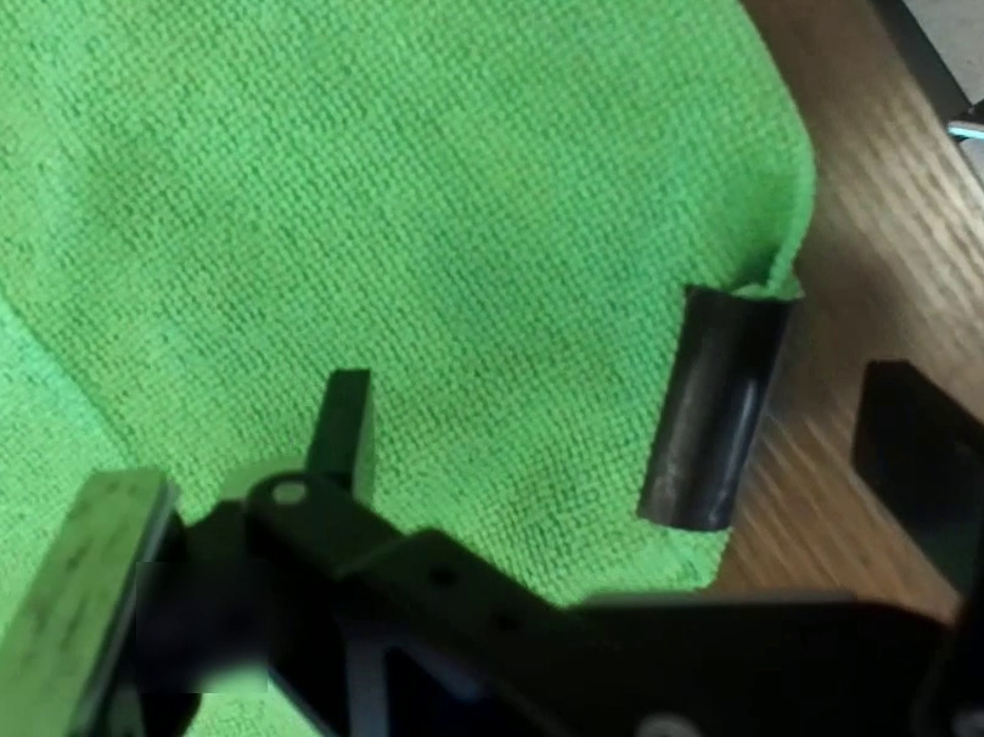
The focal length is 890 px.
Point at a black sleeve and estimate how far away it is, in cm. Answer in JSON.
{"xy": [719, 408], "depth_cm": 16.1}
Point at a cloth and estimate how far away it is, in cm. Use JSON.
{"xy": [299, 167], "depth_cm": 17.4}
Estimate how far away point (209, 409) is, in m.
0.19
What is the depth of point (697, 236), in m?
0.16
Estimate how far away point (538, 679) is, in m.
0.07
